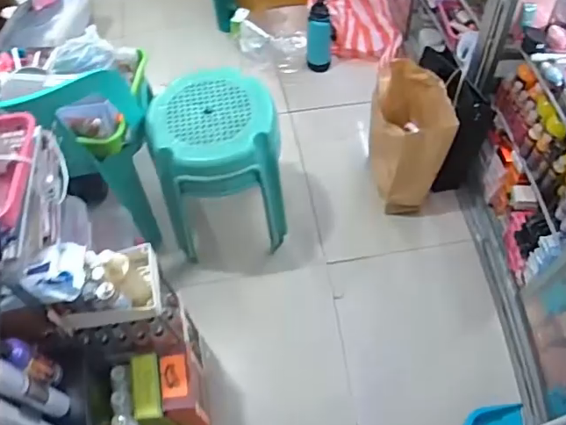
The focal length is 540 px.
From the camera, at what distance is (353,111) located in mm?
1828

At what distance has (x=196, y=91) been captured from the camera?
133.3cm

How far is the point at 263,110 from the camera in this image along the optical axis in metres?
1.284

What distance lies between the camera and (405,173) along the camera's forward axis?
1.529 metres

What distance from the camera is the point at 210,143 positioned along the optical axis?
1.231 meters

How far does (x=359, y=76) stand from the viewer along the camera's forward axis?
193.8 centimetres

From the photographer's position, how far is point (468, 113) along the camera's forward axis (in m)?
1.455

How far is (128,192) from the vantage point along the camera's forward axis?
1.437 metres
